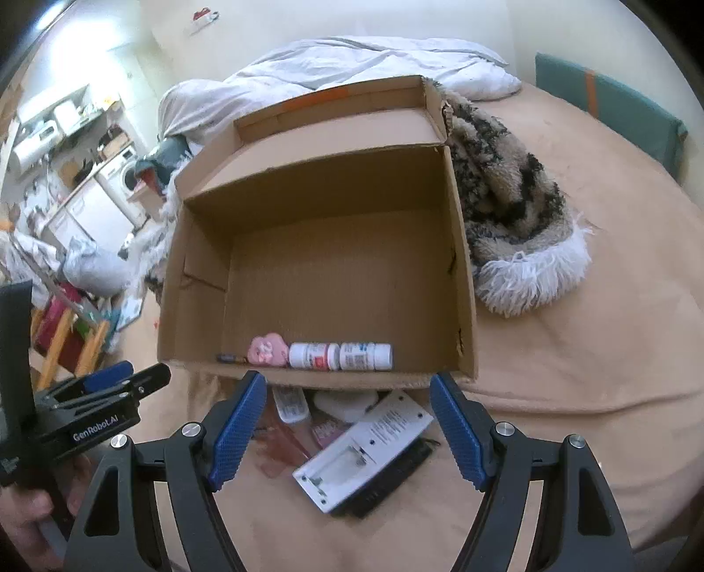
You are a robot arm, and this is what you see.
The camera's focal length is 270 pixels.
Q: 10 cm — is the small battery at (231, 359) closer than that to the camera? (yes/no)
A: no
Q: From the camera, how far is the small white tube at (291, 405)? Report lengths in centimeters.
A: 22.1 cm
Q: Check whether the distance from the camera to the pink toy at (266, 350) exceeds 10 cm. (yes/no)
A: yes
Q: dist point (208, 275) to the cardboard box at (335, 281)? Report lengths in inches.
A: 6.1 in
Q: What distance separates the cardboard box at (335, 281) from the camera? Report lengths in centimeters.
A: 29.0 cm
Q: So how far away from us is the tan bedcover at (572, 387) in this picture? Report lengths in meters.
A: 0.184 m
